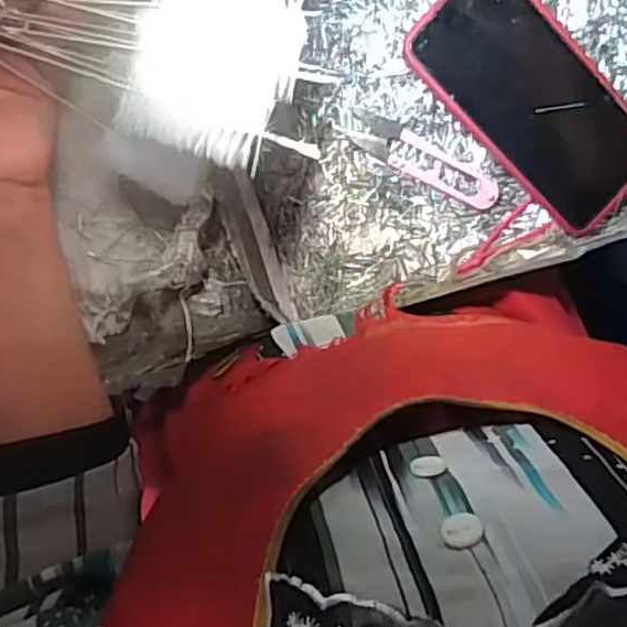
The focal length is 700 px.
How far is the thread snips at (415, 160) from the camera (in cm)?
41.6
